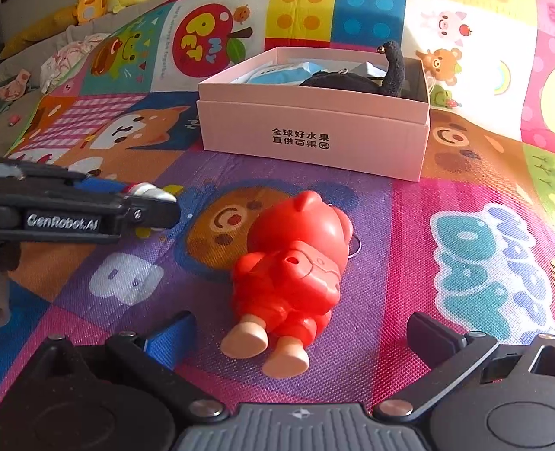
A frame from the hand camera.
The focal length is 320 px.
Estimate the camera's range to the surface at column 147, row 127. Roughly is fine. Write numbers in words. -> Fifteen inches.
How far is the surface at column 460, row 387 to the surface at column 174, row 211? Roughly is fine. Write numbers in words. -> Six inches.
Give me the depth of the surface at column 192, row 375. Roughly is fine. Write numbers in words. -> Five inches.
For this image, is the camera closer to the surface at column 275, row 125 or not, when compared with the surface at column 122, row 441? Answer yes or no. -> No.
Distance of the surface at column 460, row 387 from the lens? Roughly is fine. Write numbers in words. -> Two inches.
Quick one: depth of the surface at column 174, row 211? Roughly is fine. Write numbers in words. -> Seven inches.
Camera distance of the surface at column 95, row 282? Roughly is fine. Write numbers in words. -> Seven inches.
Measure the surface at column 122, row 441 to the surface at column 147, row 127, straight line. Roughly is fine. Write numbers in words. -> Sixteen inches.
